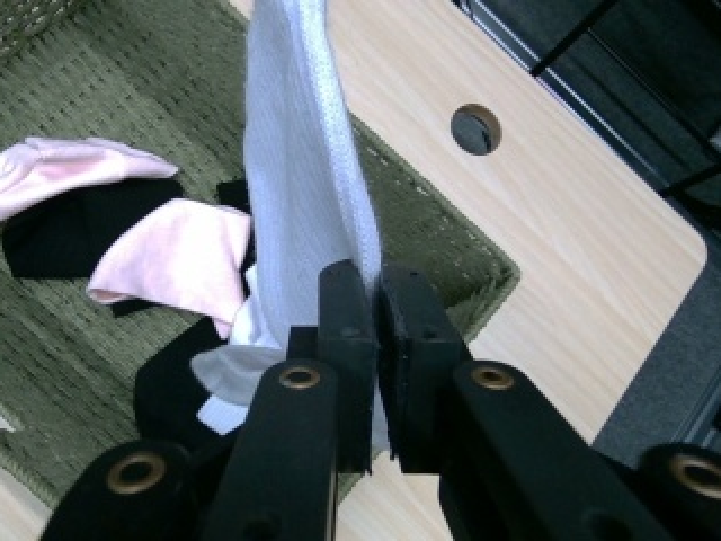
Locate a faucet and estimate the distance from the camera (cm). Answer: not in view
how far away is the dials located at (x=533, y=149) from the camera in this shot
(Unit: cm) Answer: dials not visible
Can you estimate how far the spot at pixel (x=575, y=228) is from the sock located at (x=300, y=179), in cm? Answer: 38.1 centimeters
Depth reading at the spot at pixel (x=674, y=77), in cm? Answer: 135.3 centimeters
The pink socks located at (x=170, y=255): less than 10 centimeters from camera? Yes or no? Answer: no
